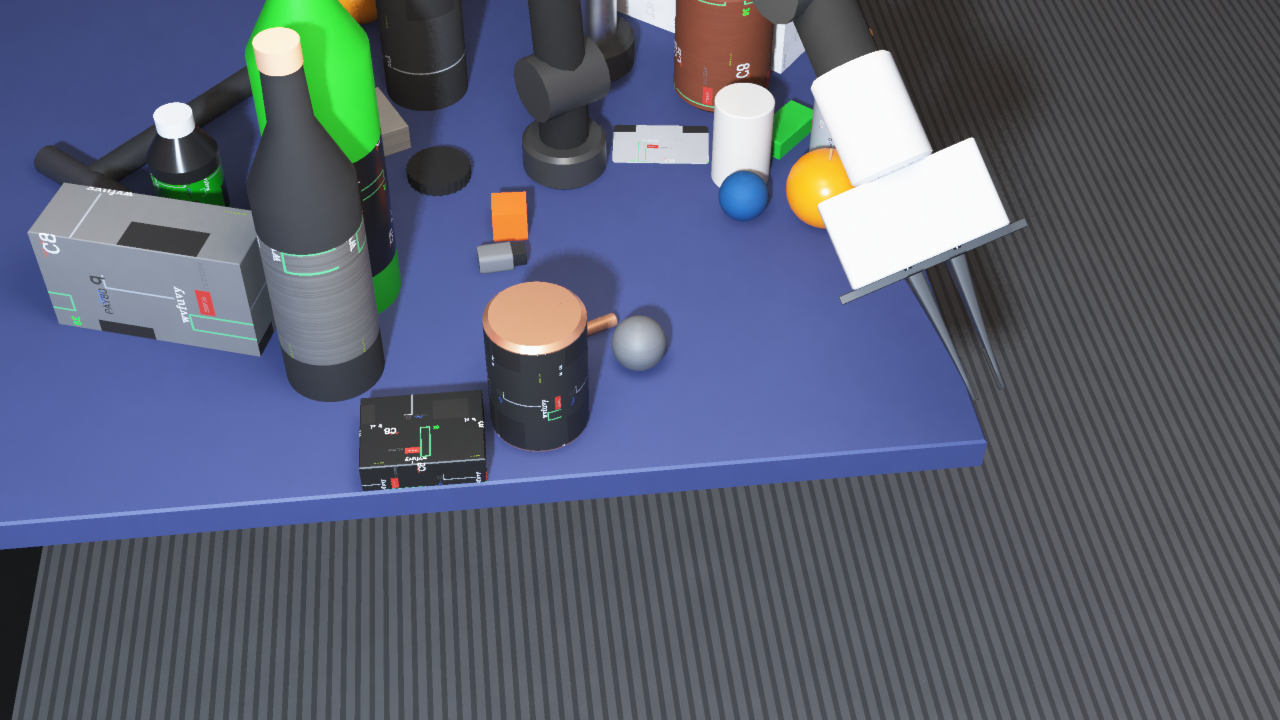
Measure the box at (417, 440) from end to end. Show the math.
Physical size ≈ 9.0 cm
Endpoints: (359, 444), (484, 436)
Size in the image = √((484 - 359)² + (444 - 436)²) = 125 px
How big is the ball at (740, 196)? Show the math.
Physical size ≈ 4.2 cm
Endpoints: (718, 196), (768, 196)
Size in the image = 768 - 718 = 50 px
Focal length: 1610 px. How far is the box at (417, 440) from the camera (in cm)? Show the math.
Distance from the camera = focal length · physical size / size in the image = 1610 · 9.0 / 125 = 115.9 cm
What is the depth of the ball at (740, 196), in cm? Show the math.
Distance from the camera = focal length · physical size / size in the image = 1610 · 4.2 / 50 = 135.2 cm
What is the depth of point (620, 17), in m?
1.591
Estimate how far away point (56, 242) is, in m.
1.214
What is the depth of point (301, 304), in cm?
115.2
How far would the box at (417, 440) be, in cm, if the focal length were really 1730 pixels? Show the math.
Distance from the camera = focal length · physical size / size in the image = 1730 · 9.0 / 125 = 124.6 cm
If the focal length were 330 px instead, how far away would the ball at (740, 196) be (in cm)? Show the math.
Distance from the camera = focal length · physical size / size in the image = 330 · 4.2 / 50 = 27.7 cm
